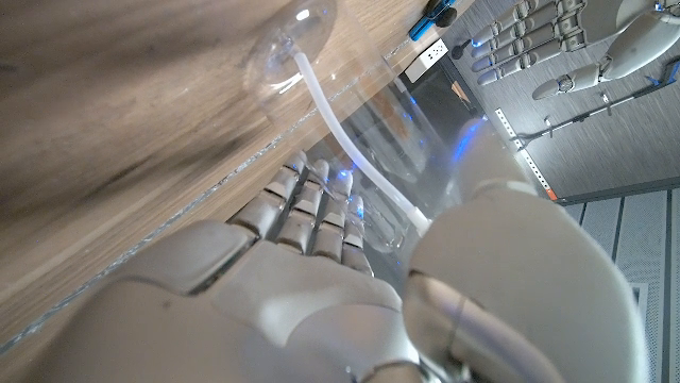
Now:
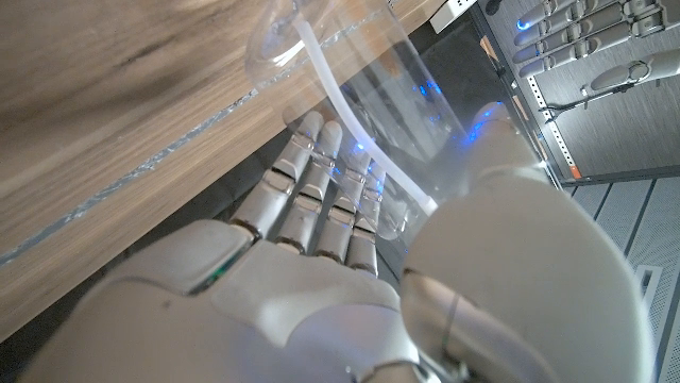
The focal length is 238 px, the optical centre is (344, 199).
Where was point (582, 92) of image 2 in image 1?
[546, 122]
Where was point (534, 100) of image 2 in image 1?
[505, 131]
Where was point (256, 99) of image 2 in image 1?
[243, 171]
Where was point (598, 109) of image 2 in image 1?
[562, 136]
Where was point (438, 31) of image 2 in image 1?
[413, 80]
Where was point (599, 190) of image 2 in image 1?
[576, 210]
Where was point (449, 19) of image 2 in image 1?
[423, 70]
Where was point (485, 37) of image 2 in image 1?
[455, 82]
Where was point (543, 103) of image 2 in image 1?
[513, 133]
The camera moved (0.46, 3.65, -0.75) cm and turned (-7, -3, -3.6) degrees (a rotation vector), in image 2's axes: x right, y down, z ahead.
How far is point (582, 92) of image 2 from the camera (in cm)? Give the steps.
In image 1: (546, 122)
Lens distortion: small, but non-square pixels can throw off triangulation
Depth by eye ≈ 169.7 cm
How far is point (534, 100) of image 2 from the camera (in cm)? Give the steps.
In image 1: (505, 131)
Lens distortion: small, but non-square pixels can throw off triangulation
Depth by eye ≈ 194.6 cm
